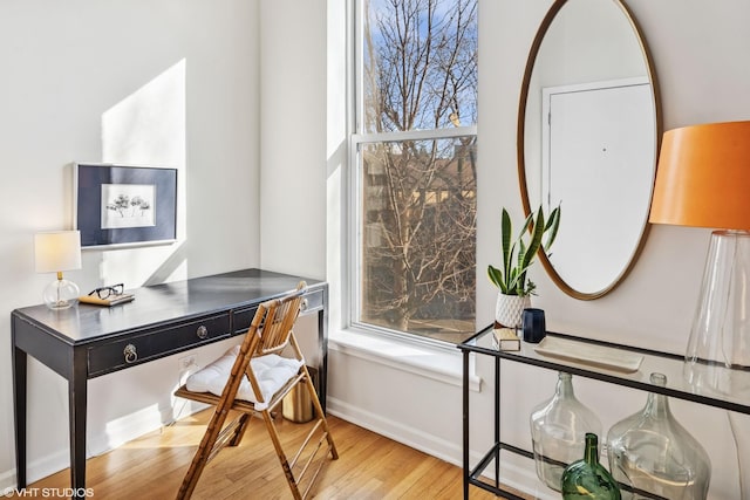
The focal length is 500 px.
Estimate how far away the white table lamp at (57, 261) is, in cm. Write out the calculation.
Endpoints: (56, 231), (60, 309)
Actual size ≈ 31.8 cm
Size in the image = sqrt((60 - 56)^2 + (309 - 231)^2) = 78 px
Distance from the camera = focal length * actual size / size in the image = 500 * 31.8 / 78 = 203.8 cm
